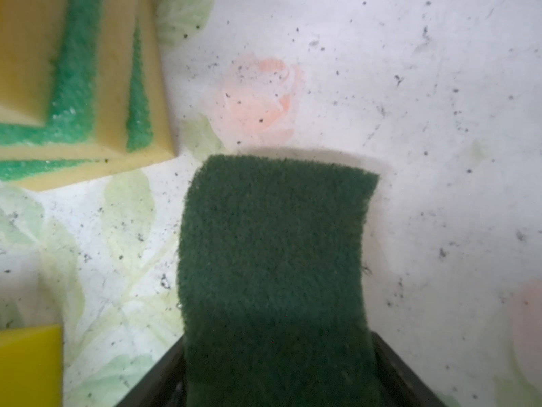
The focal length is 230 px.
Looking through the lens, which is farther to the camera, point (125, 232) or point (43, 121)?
point (125, 232)

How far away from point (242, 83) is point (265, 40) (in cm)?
2.4

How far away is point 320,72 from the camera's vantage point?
0.113 metres

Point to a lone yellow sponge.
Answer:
[5, 366]

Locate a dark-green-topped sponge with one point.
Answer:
[273,247]

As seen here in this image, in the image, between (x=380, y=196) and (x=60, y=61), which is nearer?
(x=60, y=61)

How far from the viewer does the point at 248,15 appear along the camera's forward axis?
120 mm

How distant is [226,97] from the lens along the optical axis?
4.51 inches

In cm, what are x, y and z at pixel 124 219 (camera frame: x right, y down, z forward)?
(-6.9, 0.7, 11.0)

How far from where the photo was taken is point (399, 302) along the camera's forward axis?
95 mm

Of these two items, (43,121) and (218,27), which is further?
(218,27)

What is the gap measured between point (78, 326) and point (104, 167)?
0.225 ft

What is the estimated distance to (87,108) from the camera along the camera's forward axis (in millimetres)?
74

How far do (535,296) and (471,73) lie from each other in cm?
9.8

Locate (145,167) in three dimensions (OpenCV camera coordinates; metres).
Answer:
(-0.060, -0.016, 0.112)

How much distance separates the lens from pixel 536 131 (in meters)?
0.102

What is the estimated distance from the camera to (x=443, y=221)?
99 mm

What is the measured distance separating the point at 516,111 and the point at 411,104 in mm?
47

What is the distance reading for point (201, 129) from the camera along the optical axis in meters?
0.113
